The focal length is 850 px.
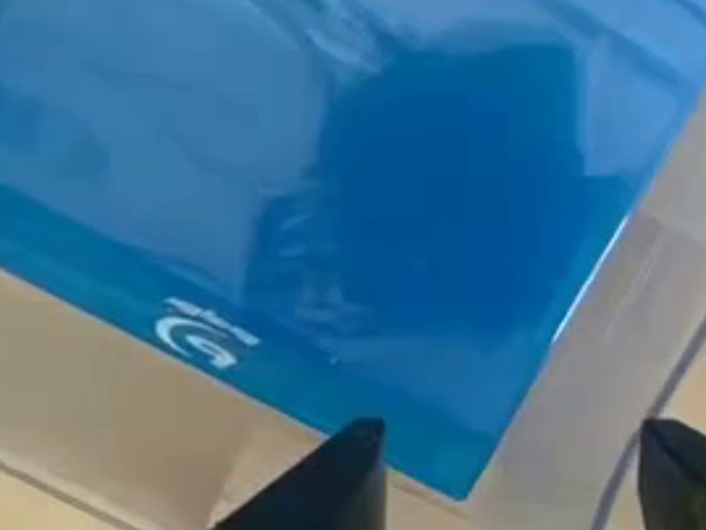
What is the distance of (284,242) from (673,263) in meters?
0.10

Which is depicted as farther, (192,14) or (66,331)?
(66,331)

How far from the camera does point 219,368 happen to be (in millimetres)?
188

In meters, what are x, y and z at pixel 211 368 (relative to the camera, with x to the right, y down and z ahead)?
(-0.031, 0.023, 0.188)

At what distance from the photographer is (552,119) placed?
187mm

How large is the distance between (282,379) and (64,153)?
0.07m

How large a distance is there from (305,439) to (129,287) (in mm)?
72

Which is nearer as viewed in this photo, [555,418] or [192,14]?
[192,14]

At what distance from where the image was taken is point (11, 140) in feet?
0.61

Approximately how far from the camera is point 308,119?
0.18m

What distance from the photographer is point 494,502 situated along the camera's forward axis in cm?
23.0

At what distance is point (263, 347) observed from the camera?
0.616ft

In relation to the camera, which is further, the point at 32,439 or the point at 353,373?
the point at 32,439

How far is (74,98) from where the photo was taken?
7.32 inches

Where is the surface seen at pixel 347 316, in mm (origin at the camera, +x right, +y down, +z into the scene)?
(-1, 11, 187)

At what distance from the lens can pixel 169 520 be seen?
9.59 inches

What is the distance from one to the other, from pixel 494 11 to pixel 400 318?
0.227 ft

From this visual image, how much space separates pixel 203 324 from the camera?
18.7 cm

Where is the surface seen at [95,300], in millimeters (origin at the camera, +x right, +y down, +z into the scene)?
(-55, 8, 188)

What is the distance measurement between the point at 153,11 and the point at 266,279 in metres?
0.06

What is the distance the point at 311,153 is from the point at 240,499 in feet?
0.35
